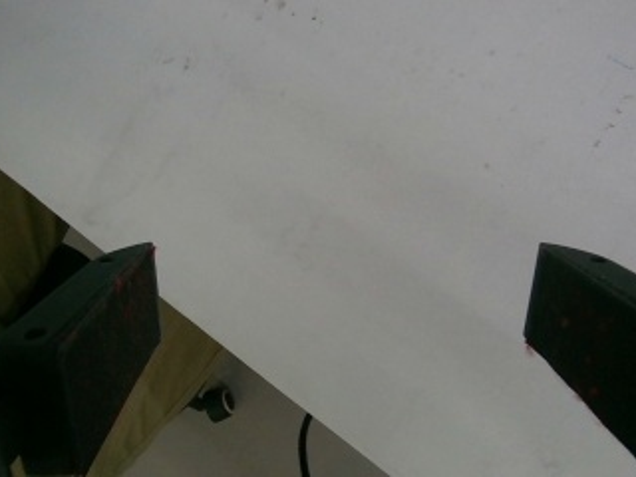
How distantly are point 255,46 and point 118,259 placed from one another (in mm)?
270

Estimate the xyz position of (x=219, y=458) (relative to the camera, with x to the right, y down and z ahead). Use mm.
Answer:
(-211, 469, 911)

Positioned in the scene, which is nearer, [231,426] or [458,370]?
[458,370]

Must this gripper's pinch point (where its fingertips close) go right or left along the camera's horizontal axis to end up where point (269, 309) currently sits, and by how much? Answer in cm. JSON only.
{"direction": "left", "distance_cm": 3.7}

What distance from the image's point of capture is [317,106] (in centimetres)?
30.2

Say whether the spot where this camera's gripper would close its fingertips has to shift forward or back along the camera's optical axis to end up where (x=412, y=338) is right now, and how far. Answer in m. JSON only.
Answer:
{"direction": "forward", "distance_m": 0.167}

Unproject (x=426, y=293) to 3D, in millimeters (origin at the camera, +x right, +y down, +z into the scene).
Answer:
(70, 35, 282)

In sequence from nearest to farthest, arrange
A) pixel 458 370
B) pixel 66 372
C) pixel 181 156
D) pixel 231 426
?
1. pixel 66 372
2. pixel 458 370
3. pixel 181 156
4. pixel 231 426

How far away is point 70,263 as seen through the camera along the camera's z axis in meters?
0.529

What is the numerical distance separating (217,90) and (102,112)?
9.1 centimetres

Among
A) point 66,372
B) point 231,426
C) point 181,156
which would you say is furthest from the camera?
point 231,426

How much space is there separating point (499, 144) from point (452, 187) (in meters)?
0.042

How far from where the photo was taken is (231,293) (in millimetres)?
294

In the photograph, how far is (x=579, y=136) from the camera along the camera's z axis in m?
0.283

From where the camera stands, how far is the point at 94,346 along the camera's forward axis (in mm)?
67

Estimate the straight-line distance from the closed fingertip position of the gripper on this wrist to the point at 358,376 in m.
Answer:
0.189

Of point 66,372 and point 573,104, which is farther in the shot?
point 573,104

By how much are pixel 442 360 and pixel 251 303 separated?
5.09 inches

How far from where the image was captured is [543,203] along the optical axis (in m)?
0.281

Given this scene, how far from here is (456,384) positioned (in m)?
0.274

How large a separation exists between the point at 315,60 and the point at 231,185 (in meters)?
0.107

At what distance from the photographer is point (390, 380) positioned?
10.96 inches

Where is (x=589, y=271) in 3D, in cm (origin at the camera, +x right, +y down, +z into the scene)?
(5.1, 0.6, 8.3)

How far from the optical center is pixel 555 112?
0.939ft

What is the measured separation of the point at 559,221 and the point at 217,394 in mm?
794

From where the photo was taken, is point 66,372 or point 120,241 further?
point 120,241

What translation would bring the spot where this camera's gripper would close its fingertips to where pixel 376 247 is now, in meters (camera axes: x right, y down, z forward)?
(0.034, -0.001, 0.175)
